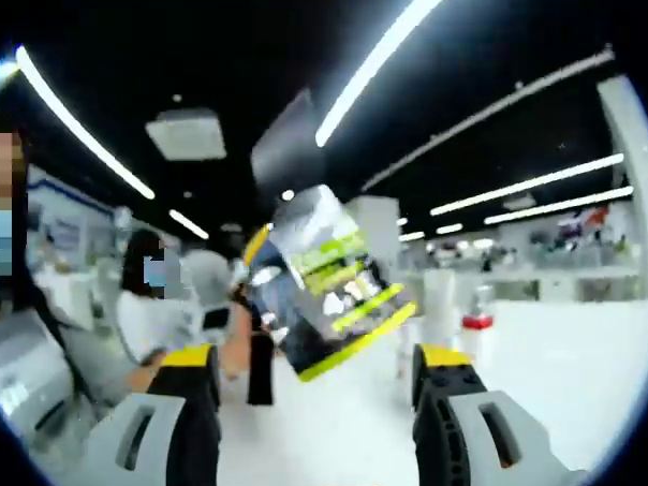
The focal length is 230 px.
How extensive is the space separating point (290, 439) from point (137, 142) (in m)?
3.876

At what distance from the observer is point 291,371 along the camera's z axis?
378mm

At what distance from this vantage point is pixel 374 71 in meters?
1.529

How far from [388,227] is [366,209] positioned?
643 millimetres

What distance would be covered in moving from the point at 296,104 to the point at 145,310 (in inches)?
40.29

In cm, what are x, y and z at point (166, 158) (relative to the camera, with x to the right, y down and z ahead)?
(-228.4, -126.3, 259.6)

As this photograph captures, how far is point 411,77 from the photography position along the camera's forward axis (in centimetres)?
189.6

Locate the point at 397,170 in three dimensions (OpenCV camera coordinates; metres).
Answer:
(1.389, -1.381, 4.009)

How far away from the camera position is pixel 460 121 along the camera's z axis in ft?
7.874

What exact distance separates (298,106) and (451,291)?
85.1 cm

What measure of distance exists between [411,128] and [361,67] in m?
1.608

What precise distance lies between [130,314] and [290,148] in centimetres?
92.8

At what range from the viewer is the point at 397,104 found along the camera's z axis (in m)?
2.384

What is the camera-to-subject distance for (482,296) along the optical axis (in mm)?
204

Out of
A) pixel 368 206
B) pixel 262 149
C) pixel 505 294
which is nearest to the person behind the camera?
pixel 262 149

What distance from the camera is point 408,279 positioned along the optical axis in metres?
3.306

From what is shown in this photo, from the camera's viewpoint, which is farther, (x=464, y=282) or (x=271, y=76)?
(x=464, y=282)

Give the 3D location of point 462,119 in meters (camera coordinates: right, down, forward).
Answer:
(1.919, -1.706, 2.377)

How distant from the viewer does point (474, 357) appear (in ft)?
0.615

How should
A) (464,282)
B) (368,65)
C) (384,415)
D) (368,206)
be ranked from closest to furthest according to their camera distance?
(384,415), (368,65), (464,282), (368,206)

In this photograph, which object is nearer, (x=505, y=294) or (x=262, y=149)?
(x=262, y=149)

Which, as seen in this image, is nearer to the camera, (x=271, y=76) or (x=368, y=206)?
(x=271, y=76)

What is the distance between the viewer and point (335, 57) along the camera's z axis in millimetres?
1715
